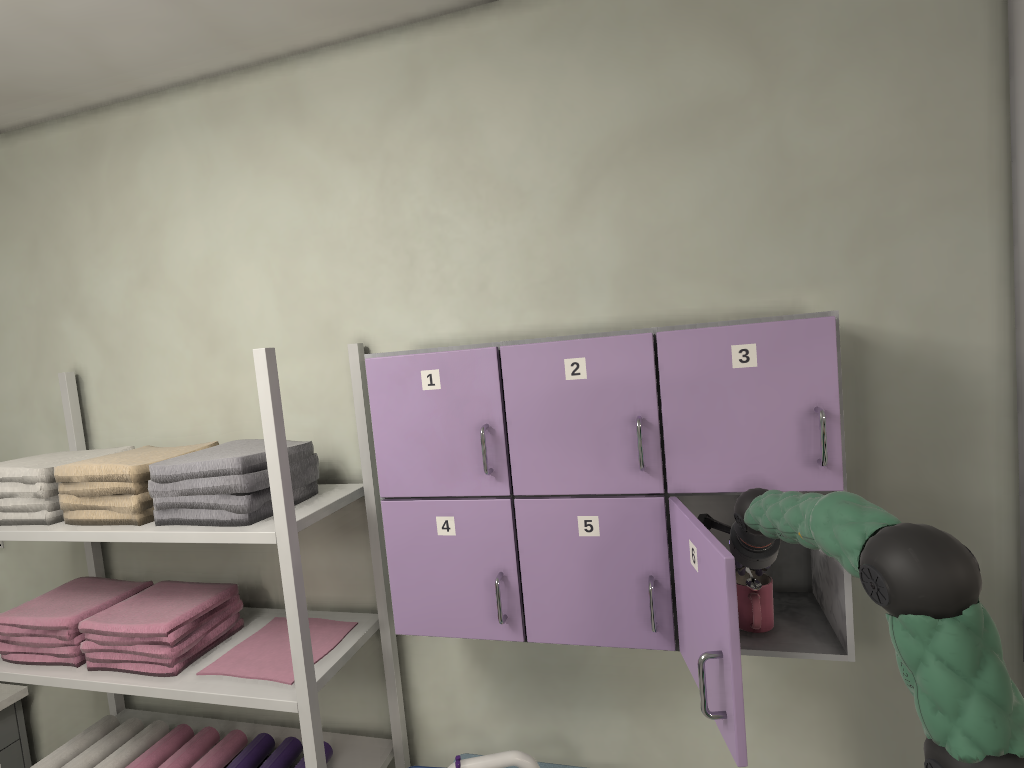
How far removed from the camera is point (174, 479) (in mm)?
1225

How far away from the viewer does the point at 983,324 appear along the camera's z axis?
109.6 cm

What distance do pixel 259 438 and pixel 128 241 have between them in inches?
27.69

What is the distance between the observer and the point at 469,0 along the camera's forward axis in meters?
1.27

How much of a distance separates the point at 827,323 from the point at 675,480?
1.214ft

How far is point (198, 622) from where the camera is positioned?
1362 mm

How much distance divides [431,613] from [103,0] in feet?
4.76

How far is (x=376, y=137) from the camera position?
1.40 m

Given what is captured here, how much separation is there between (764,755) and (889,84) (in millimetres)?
1470

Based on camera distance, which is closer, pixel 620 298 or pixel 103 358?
pixel 620 298

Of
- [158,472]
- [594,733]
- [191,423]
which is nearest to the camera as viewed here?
[158,472]

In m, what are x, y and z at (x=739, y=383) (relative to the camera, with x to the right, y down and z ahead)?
(0.398, -0.001, 0.977)

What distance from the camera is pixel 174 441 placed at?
1.66m

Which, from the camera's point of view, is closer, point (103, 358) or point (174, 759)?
point (174, 759)

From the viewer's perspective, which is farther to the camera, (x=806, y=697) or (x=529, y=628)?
(x=806, y=697)

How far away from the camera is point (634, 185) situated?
4.080 feet

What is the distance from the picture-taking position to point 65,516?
1333mm

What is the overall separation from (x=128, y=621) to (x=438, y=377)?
38.67 inches

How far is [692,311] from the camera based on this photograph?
123.7cm

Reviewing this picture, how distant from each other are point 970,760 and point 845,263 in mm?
908

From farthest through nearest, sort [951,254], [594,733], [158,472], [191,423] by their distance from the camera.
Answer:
[191,423], [594,733], [158,472], [951,254]

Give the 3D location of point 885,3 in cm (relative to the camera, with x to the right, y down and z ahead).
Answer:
(72.8, -74.2, 108.8)

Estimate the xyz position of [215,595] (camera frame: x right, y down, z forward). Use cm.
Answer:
(-75.6, 53.9, 142.2)
